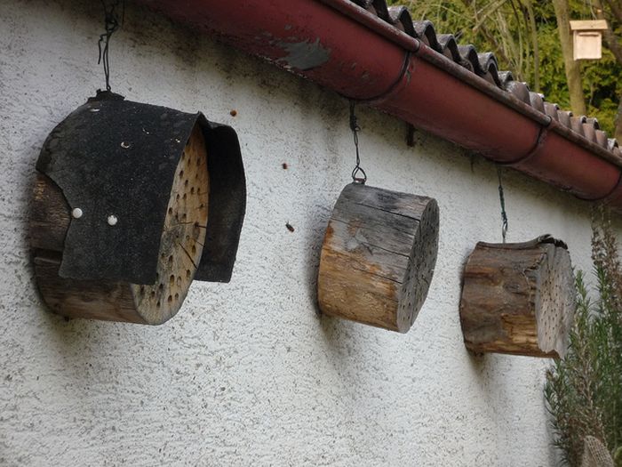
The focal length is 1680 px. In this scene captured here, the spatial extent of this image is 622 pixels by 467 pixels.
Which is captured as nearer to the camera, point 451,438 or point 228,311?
point 228,311

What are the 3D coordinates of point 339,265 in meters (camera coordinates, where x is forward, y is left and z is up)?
(5.37, -0.09, -0.10)

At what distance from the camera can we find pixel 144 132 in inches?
140

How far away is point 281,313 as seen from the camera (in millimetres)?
5251

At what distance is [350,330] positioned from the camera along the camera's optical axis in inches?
232

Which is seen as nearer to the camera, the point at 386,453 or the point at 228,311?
the point at 228,311

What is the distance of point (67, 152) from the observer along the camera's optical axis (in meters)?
3.57

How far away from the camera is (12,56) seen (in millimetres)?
3697

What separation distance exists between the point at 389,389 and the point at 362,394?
327 millimetres

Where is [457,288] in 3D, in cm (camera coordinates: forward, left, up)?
(737, -64, -24)

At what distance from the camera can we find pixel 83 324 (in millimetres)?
3893

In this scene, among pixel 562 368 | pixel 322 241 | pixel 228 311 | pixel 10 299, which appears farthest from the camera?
pixel 562 368

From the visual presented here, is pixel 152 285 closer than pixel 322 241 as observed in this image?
Yes

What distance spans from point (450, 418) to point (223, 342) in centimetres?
243

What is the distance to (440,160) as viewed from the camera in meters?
7.36

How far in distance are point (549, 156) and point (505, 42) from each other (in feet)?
24.6

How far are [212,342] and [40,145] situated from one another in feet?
3.59

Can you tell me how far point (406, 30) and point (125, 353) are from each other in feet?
6.71

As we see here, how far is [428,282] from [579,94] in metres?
9.74

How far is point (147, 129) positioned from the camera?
358 centimetres

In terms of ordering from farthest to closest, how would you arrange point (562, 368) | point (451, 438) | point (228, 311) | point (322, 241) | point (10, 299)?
point (562, 368), point (451, 438), point (322, 241), point (228, 311), point (10, 299)

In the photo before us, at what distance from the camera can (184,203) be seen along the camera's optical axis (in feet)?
12.9

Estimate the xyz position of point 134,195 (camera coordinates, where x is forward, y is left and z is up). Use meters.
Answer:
(3.40, 0.36, 0.08)
